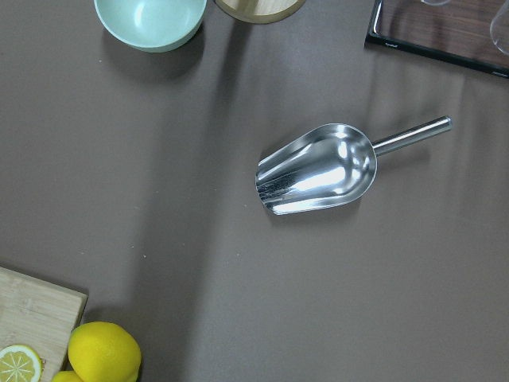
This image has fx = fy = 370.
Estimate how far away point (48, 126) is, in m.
0.478
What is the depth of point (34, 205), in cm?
47.1
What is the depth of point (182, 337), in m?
0.460
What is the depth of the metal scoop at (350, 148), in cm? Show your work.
True size ≈ 8.2 cm
Endpoints: (338, 124), (369, 186)
Size in the image = sqrt((369 - 338)^2 + (186 - 124)^2) = 69 px
Distance = focal length * true size / size in the image = 370 * 8.2 / 69 = 44.0 cm
